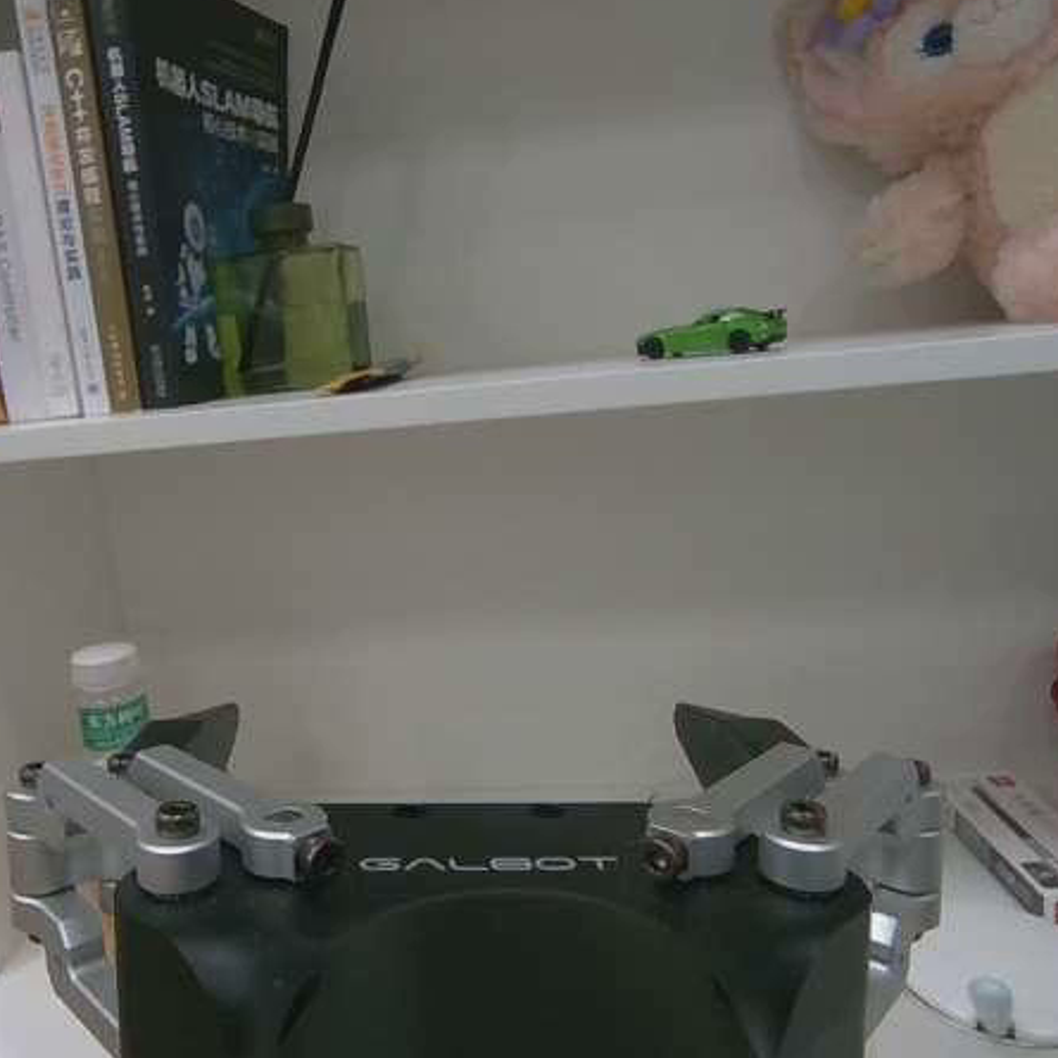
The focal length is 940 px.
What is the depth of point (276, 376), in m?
0.601
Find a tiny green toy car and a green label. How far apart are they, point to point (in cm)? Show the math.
Tiny green toy car: at (735, 329), depth ~ 49.9 cm
Green label: at (112, 726), depth ~ 55.8 cm
Difference in the image plane ~ 41.9 cm
Depth difference = 55.8 - 49.9 = 5.9 cm
Straight-line distance = sqrt(difference in the image plane**2 + depth difference**2) = sqrt(41.9**2 + 5.9**2) = 42.3 cm
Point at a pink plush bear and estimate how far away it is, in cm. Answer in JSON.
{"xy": [994, 77], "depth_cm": 52.9}
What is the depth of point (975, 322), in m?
0.613
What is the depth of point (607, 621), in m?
0.724
